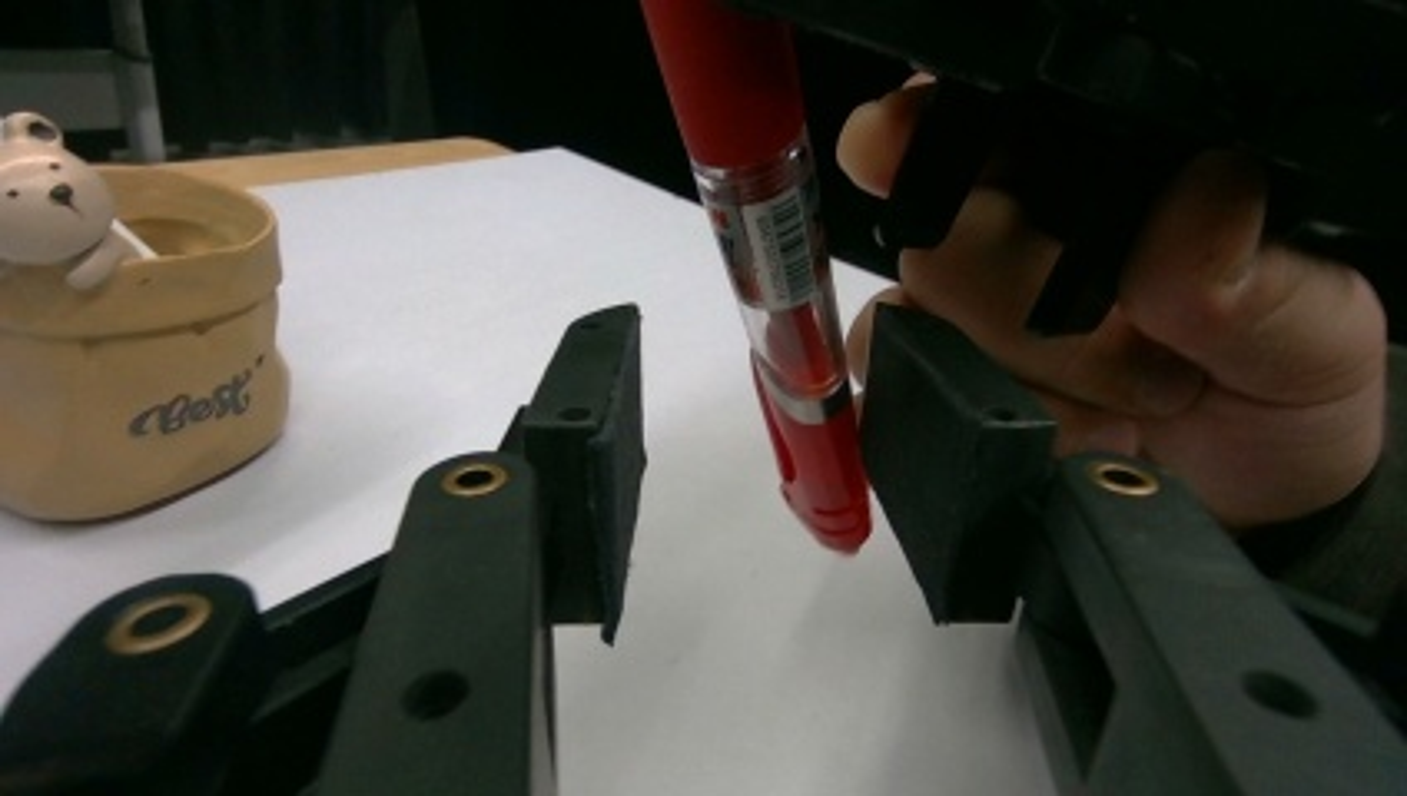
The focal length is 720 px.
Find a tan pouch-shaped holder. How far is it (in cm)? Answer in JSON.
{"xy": [144, 373], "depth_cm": 18.7}
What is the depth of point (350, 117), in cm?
248.7
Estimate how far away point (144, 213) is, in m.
0.22
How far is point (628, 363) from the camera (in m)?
0.10
